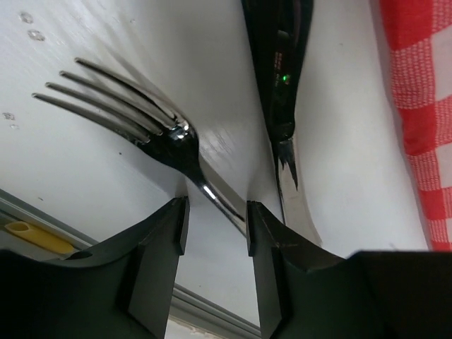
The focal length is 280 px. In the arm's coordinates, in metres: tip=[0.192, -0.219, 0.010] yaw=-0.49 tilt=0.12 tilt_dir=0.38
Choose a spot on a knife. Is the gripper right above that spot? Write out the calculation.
Knife: pixel (278, 24)
Going straight down, the gripper lands at: (214, 203)
Offset right in the image: about 0.023 m
Offset up in the image: about 0.089 m
Image right, in the arm's axes = (cos(yaw), sin(yaw)) = (cos(-0.49), sin(-0.49)) = (0.882, -0.471)
Image up, in the arm's axes = (-sin(yaw), cos(yaw)) = (0.471, 0.882)
Move = offset right * image right + offset up * image up = 0.023 * (0.882, -0.471) + 0.089 * (0.471, 0.882) = (0.062, 0.068) m
New position = tip + move = (0.192, -0.219) + (0.062, 0.068) = (0.254, -0.151) m
Length of the move = sqrt(0.062^2 + 0.068^2) = 0.092 m
Lined up (within 0.02 m)? 0.092 >= 0.02, so no
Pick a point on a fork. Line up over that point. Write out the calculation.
Fork: pixel (157, 127)
Going straight down, the gripper lands at: (214, 203)
Offset right in the image: about -0.022 m
Offset up in the image: about 0.050 m
Image right, in the arm's axes = (cos(yaw), sin(yaw)) = (cos(-0.49), sin(-0.49)) = (0.882, -0.471)
Image up, in the arm's axes = (-sin(yaw), cos(yaw)) = (0.471, 0.882)
Move = offset right * image right + offset up * image up = -0.022 * (0.882, -0.471) + 0.050 * (0.471, 0.882) = (0.004, 0.054) m
New position = tip + move = (0.192, -0.219) + (0.004, 0.054) = (0.196, -0.165) m
Length of the move = sqrt(0.004^2 + 0.054^2) = 0.054 m
Already lined up (within 0.02 m)? 0.054 >= 0.02, so no
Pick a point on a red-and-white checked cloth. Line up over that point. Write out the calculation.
Red-and-white checked cloth: pixel (418, 25)
Going straight down, the gripper lands at: (214, 203)
Offset right in the image: about 0.060 m
Offset up in the image: about 0.091 m
Image right, in the arm's axes = (cos(yaw), sin(yaw)) = (cos(-0.49), sin(-0.49)) = (0.882, -0.471)
Image up, in the arm's axes = (-sin(yaw), cos(yaw)) = (0.471, 0.882)
Move = offset right * image right + offset up * image up = 0.060 * (0.882, -0.471) + 0.091 * (0.471, 0.882) = (0.096, 0.052) m
New position = tip + move = (0.192, -0.219) + (0.096, 0.052) = (0.288, -0.167) m
Length of the move = sqrt(0.096^2 + 0.052^2) = 0.109 m
Already lined up (within 0.02 m)? 0.109 >= 0.02, so no
